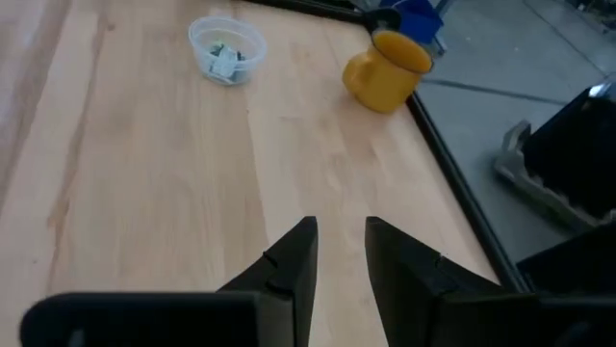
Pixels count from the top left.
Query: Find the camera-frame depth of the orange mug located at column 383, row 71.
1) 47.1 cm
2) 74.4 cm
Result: 1
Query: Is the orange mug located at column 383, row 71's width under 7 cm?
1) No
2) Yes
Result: 1
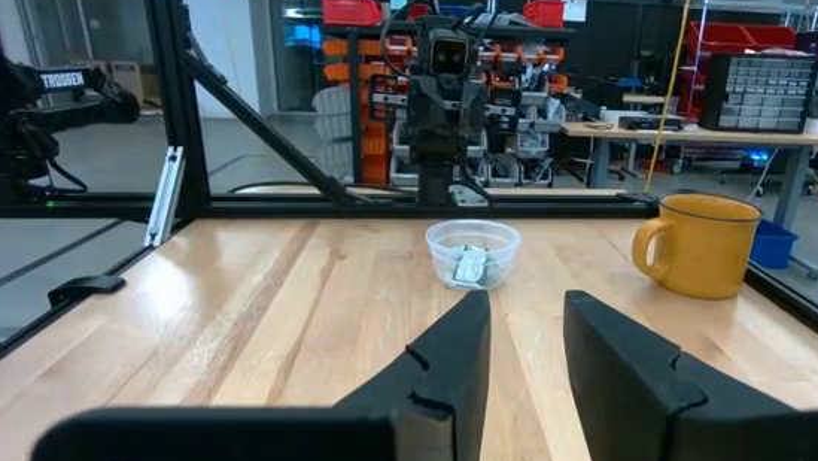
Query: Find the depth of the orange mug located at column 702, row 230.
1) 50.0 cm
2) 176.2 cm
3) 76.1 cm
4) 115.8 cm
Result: 1
